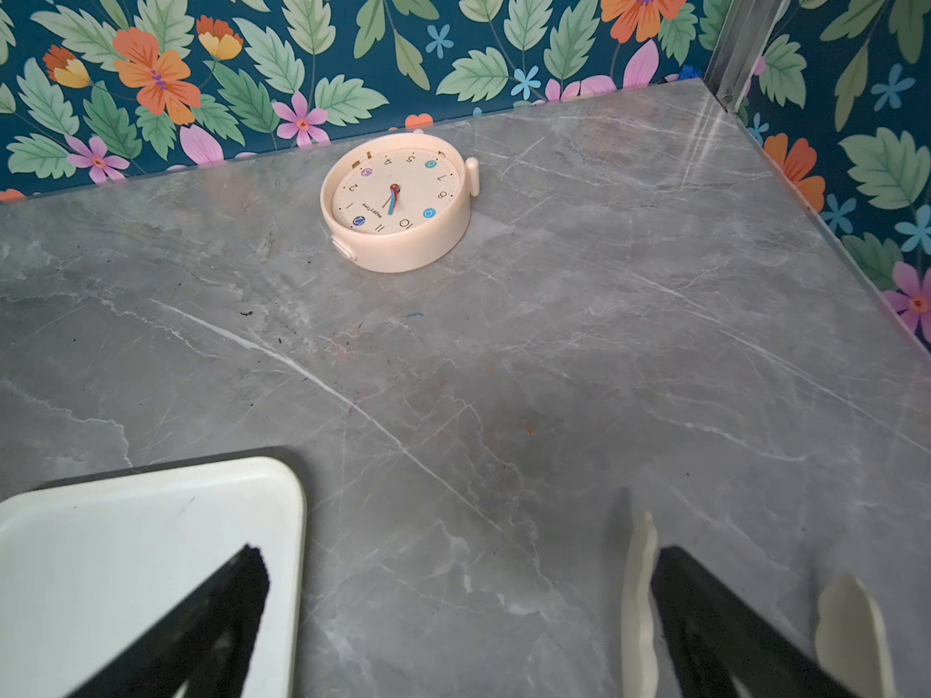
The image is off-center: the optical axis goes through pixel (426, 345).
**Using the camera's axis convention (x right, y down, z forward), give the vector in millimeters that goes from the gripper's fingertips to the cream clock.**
(-49, -170, 238)

